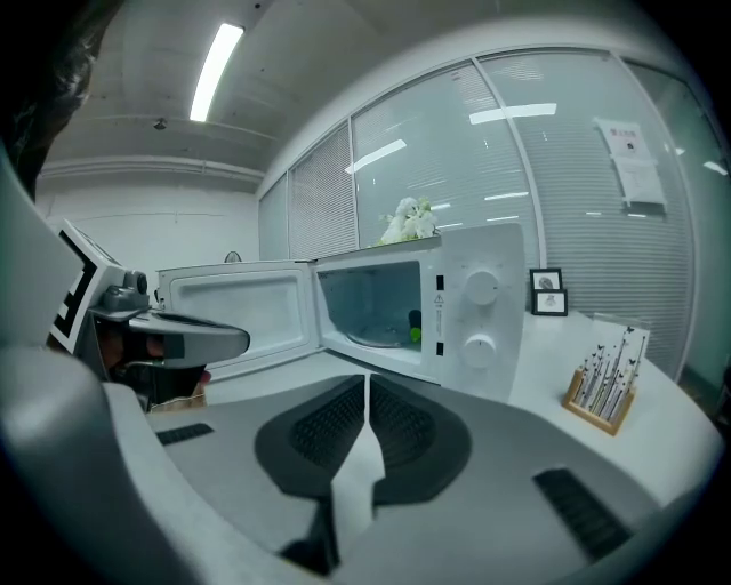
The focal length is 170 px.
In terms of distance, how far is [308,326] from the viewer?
42.9 cm

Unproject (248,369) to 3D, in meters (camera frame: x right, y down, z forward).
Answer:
(-0.265, 0.179, 0.328)

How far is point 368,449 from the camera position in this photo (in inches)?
6.41

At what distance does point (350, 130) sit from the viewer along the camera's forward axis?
112.7 cm

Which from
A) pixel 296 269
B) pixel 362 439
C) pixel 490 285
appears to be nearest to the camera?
pixel 490 285

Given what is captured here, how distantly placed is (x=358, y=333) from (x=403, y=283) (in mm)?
230

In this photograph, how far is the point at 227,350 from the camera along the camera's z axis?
0.419 feet

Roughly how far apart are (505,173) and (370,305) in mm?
904

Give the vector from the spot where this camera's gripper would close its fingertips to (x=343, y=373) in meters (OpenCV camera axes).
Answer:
(-0.040, 0.123, 0.240)

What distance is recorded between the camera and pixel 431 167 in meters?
0.821

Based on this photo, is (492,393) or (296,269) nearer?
(492,393)

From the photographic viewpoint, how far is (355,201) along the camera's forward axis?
3.909ft

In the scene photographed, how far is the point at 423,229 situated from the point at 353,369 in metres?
0.329

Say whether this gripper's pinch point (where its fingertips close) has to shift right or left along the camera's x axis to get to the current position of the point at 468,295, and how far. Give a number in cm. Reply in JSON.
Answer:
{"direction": "right", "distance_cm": 12.2}

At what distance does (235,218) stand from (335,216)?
2215 mm

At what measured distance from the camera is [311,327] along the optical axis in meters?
0.432

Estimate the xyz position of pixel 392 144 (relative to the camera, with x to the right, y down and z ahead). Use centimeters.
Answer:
(18.1, -97.4, 94.0)

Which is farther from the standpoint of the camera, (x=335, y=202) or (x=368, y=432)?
(x=335, y=202)

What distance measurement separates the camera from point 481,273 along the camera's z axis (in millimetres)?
163

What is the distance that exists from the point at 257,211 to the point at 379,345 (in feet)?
10.635

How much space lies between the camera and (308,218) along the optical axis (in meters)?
1.586

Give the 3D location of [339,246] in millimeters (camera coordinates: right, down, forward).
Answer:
(-203, -356, 1348)

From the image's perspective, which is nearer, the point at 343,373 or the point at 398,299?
the point at 343,373

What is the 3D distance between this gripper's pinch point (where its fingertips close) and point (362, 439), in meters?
0.154

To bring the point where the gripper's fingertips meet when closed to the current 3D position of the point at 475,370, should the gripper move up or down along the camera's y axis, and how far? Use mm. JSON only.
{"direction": "down", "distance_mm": 49}

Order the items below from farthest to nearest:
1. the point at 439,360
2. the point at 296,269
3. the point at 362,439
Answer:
the point at 296,269, the point at 439,360, the point at 362,439

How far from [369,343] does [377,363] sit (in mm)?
57
